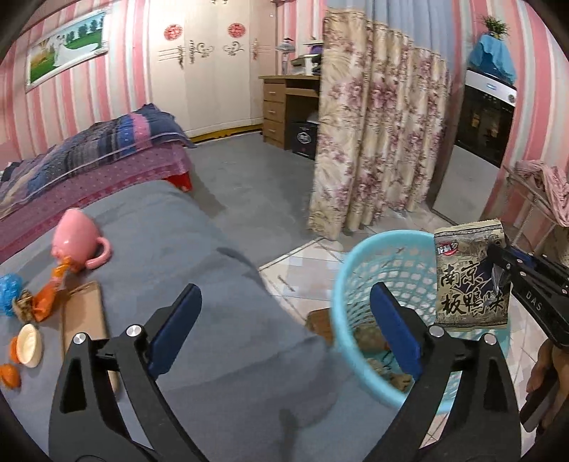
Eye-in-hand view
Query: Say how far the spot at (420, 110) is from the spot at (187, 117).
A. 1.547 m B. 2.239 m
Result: B
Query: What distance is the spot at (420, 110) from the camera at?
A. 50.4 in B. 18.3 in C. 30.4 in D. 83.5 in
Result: C
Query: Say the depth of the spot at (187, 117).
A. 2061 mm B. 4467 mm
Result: A
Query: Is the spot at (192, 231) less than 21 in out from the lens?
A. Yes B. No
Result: A
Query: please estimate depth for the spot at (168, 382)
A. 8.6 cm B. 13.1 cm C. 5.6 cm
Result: B
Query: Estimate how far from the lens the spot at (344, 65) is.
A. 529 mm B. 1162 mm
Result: A
